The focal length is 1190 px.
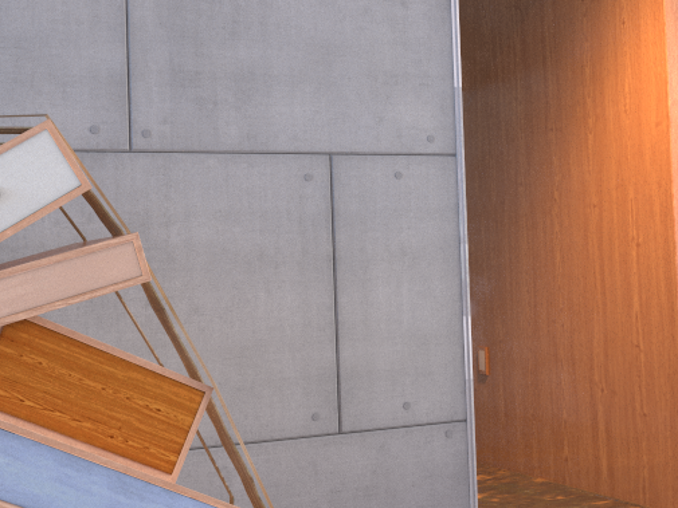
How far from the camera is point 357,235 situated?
300cm

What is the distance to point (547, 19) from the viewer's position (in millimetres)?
4675

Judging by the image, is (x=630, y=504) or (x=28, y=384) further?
(x=630, y=504)

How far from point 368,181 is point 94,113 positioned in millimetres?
701

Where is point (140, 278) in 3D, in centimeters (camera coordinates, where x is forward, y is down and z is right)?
(198, 4, -33)

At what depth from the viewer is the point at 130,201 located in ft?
9.08

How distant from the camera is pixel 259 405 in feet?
9.45

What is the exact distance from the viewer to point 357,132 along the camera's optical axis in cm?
300

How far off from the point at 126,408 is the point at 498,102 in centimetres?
327

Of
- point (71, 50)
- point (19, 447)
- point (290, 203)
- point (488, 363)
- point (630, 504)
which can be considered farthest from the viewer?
point (488, 363)

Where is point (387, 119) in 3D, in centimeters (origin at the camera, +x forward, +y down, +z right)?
(304, -34, 12)

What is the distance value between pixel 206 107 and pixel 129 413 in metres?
1.00

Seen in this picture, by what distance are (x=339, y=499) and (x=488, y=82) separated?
2.62 m

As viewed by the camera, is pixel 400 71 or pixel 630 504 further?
pixel 630 504

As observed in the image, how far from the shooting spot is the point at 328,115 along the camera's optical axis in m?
2.97

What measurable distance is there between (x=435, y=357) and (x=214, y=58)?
3.10 ft

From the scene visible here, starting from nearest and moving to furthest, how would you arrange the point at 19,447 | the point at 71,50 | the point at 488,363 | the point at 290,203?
the point at 19,447 < the point at 71,50 < the point at 290,203 < the point at 488,363

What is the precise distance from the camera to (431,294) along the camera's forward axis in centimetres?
307

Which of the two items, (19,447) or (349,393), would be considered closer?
(19,447)

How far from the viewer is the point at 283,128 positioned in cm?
292

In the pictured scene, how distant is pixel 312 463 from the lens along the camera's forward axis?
2.93 meters

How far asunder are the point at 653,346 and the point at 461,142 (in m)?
1.42

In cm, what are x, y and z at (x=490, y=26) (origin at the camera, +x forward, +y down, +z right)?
(507, -99, 65)
